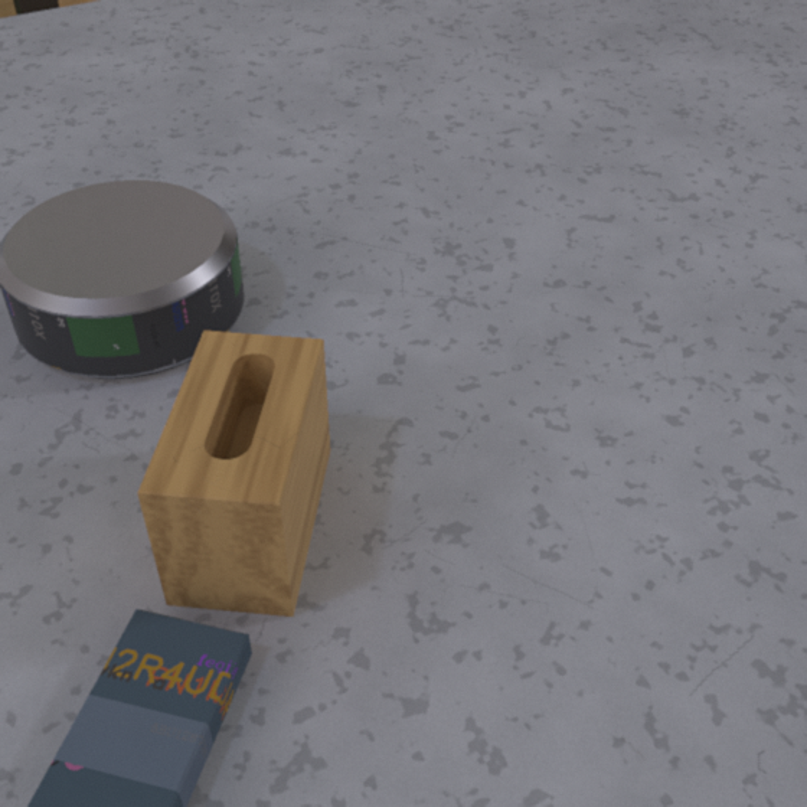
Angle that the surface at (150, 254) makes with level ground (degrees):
0
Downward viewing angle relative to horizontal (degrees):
43
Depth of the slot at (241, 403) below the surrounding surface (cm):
2
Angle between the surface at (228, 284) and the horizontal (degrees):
90
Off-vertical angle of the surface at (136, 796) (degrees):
90
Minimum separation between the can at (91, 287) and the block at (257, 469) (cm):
4
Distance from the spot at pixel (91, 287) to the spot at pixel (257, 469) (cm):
12
